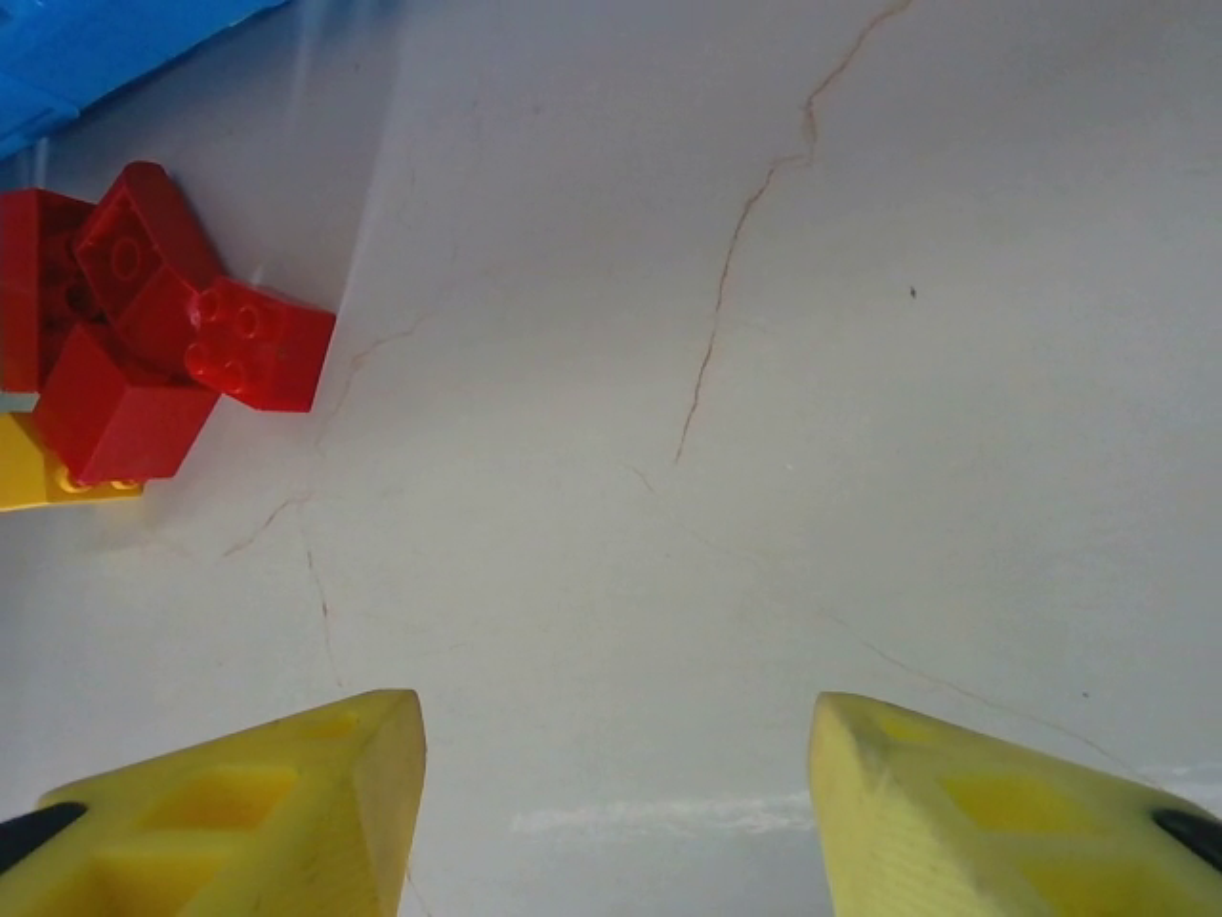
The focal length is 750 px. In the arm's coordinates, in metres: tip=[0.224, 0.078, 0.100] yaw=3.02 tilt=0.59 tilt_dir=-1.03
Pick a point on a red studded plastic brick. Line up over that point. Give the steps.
Red studded plastic brick: pixel (256, 352)
Spot straight below the gripper: (762, 597)
Error right in the image ~ -0.137 m
Error up in the image ~ 0.062 m
Image right, in the arm's axes = (cos(yaw), sin(yaw)) = (cos(3.02), sin(3.02)) = (-0.993, 0.121)
Image up, in the arm's axes = (-sin(yaw), cos(yaw)) = (-0.121, -0.993)
Move = error right * image right + error up * image up = -0.137 * (-0.993, 0.121) + 0.062 * (-0.121, -0.993) = (0.129, -0.078) m
Target = tip + move = (0.224, 0.078) + (0.129, -0.078) = (0.353, 0.000) m
Distance to move = sqrt(0.129**2 + (-0.078)**2) = 0.151 m
Lined up to begin with (within 0.02 m)? 0.151 >= 0.02, so no
